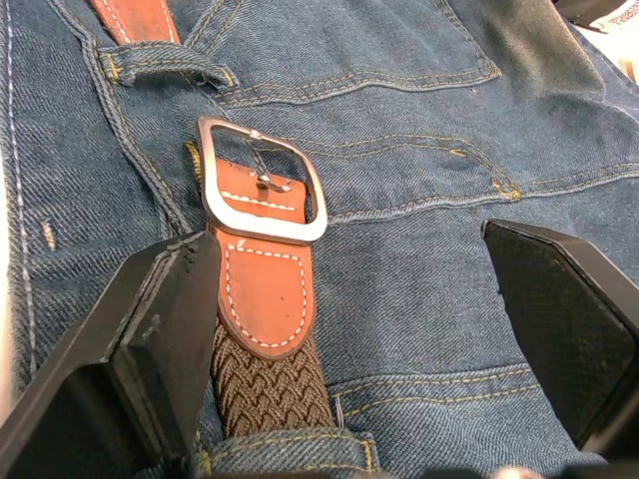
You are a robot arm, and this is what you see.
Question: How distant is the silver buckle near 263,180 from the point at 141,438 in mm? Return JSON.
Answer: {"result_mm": 80}

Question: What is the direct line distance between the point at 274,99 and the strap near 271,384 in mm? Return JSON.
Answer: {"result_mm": 111}

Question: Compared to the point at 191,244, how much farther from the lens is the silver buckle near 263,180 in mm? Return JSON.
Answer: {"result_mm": 41}

